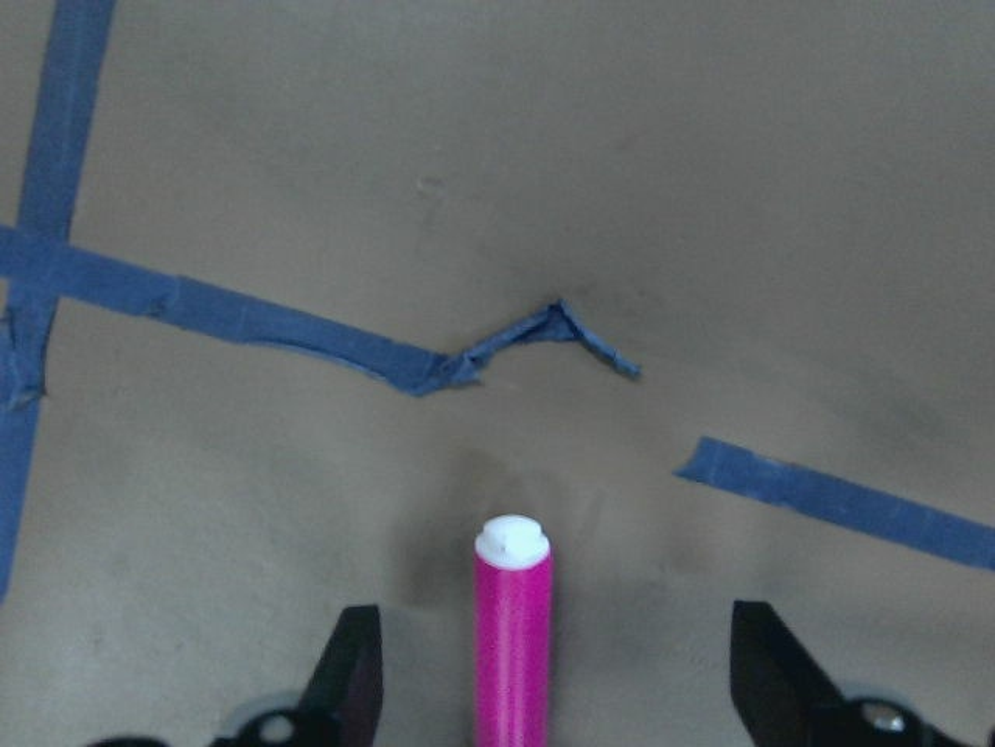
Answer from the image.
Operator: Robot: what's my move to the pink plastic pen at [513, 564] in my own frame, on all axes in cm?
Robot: left 0.9 centimetres / up 2.4 centimetres / back 1.8 centimetres
